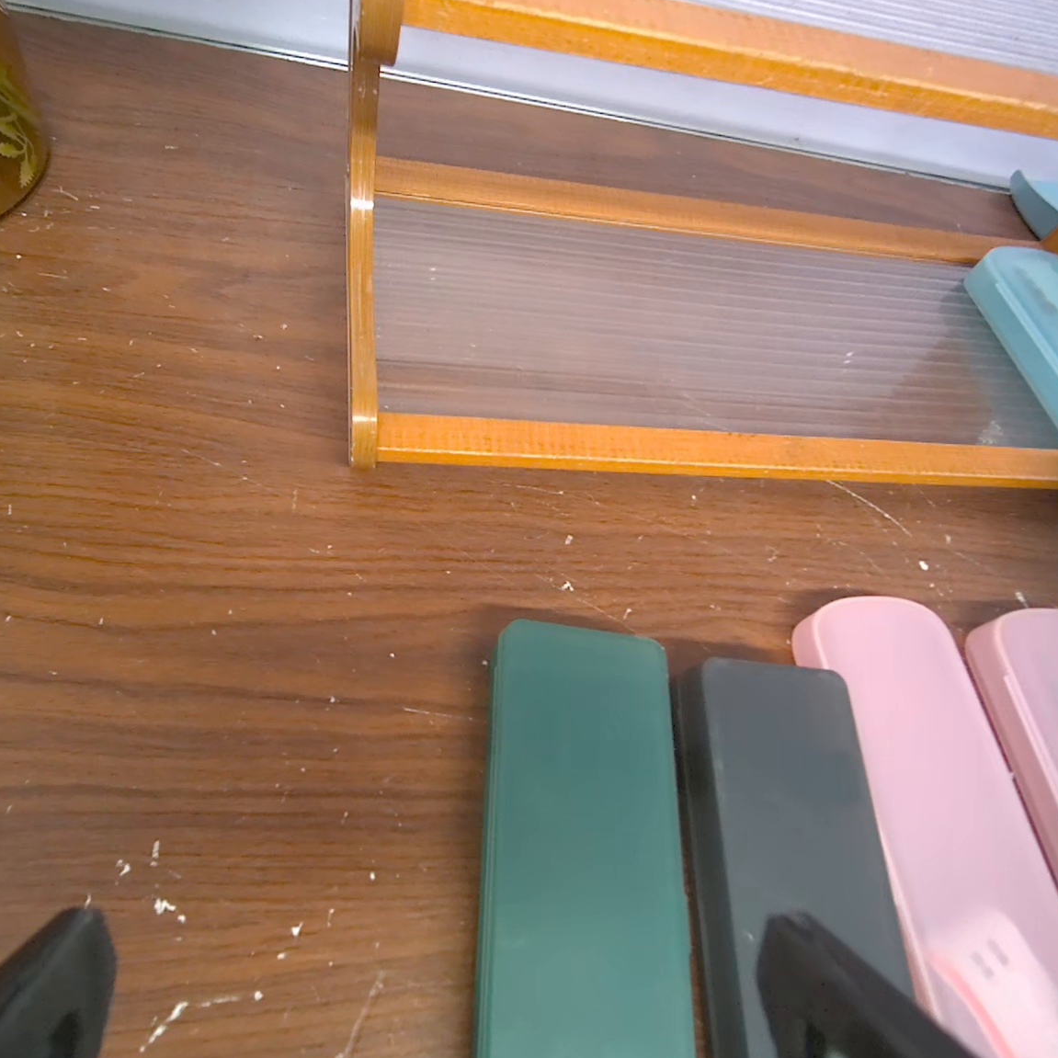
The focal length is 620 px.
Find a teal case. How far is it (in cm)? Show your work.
Location: (585, 934)
Edge pixels: (483, 849), (681, 849)
Size in the image = 681 - 483 = 198 px
Physical size ≈ 7.2 cm
Depth = focal length * physical size / size in the image = 620 * 7.2 / 198 = 22.5 cm
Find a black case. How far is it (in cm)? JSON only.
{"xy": [780, 819], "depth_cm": 23.5}
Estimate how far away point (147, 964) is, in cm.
20.4
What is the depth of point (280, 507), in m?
0.279
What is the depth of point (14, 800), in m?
0.216
